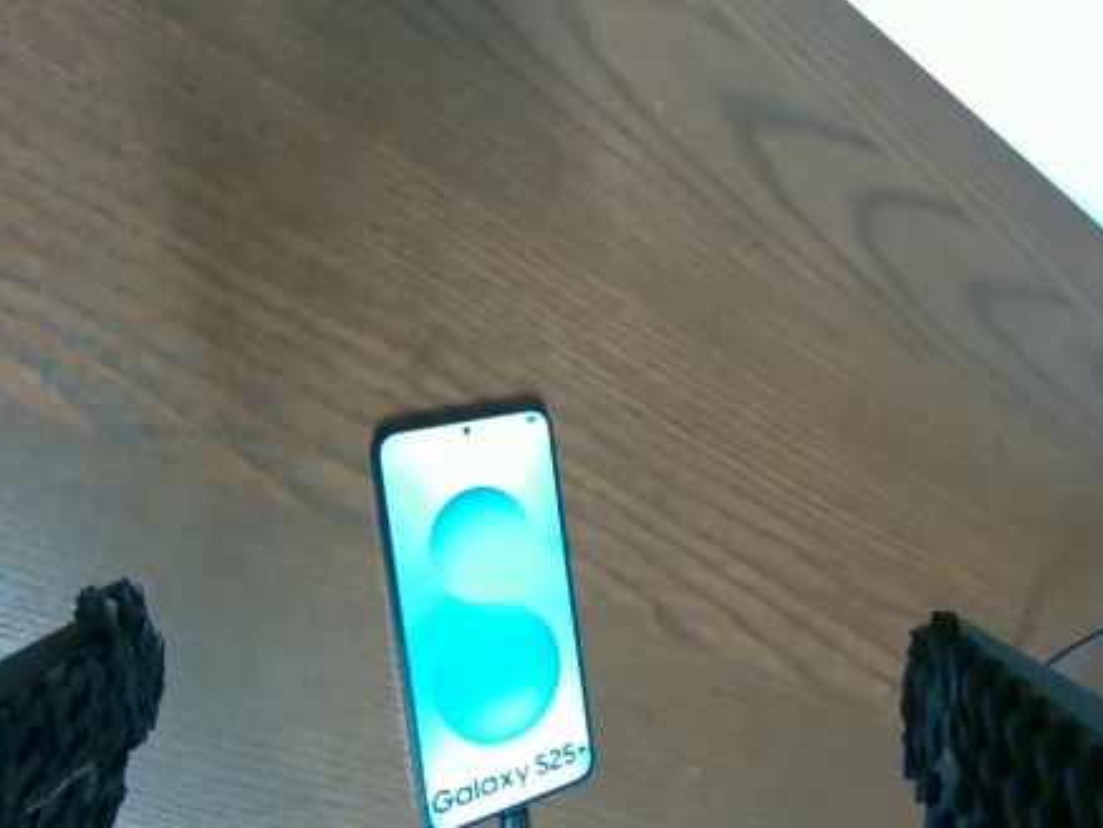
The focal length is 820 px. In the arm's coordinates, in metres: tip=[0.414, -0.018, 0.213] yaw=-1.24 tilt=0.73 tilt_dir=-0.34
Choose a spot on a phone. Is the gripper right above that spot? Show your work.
Phone: pixel (465, 465)
Going straight down, the gripper lands at: (223, 517)
Offset right in the image ≈ 0.088 m
Offset up in the image ≈ 0.018 m
Image right, in the arm's axes = (cos(yaw), sin(yaw)) = (cos(-1.24), sin(-1.24)) = (0.325, -0.946)
Image up, in the arm's axes = (-sin(yaw), cos(yaw)) = (0.946, 0.325)
Move = offset right × image right + offset up × image up = 0.088 × (0.325, -0.946) + 0.018 × (0.946, 0.325) = (0.046, -0.077) m
Target = tip + move = (0.414, -0.018) + (0.046, -0.077) = (0.460, -0.095) m
Distance to move = √(0.046² + (-0.077)²) = 0.090 m
Lined up (within 0.02 m)? 0.090 ≥ 0.02, so no
